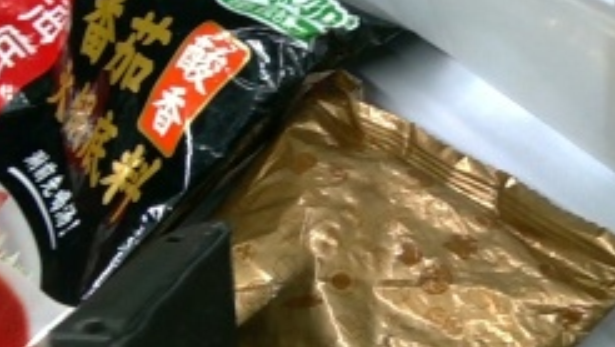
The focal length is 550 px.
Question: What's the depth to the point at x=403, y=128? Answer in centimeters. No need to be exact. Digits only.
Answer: 12

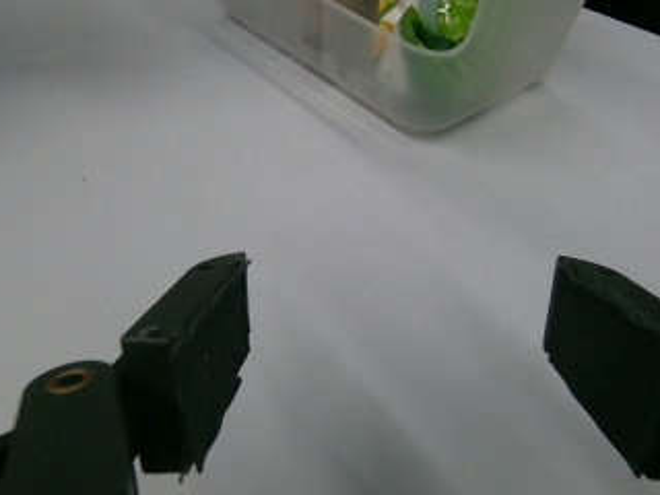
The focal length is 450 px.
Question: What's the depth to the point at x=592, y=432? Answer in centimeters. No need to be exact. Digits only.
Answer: 14

